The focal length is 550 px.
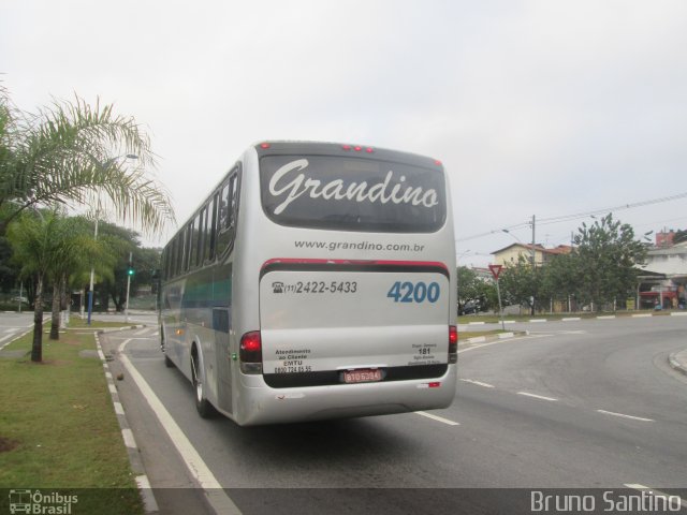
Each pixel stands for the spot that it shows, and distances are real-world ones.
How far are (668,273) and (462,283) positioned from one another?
91.8 ft

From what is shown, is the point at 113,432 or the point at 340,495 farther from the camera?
the point at 113,432

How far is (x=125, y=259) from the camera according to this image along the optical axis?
6481 centimetres

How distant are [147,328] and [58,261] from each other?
1902 cm

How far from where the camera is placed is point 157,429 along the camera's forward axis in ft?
24.4

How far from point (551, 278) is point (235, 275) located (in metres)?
38.5

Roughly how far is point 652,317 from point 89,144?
36.9 metres

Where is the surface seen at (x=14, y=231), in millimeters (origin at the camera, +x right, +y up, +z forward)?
(-5996, 479, 10023)

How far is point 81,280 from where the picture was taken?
107 feet

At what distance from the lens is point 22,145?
620cm

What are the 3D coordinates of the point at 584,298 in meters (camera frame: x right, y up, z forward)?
(17.43, -2.99, 39.78)

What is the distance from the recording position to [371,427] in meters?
7.48

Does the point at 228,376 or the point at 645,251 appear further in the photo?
the point at 645,251

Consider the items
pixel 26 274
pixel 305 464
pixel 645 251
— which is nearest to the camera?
pixel 305 464

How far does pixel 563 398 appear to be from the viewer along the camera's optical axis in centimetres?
1014

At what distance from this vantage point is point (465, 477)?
17.6ft

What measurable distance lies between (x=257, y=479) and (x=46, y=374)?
8.01 metres

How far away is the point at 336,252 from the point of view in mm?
5770

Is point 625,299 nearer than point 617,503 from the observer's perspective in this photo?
No

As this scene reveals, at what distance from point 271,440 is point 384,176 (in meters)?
3.49

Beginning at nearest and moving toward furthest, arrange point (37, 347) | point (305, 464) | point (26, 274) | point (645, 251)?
point (305, 464)
point (37, 347)
point (26, 274)
point (645, 251)

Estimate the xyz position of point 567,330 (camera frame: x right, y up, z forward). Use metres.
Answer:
(10.38, -3.41, 25.50)

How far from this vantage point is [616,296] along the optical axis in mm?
39625
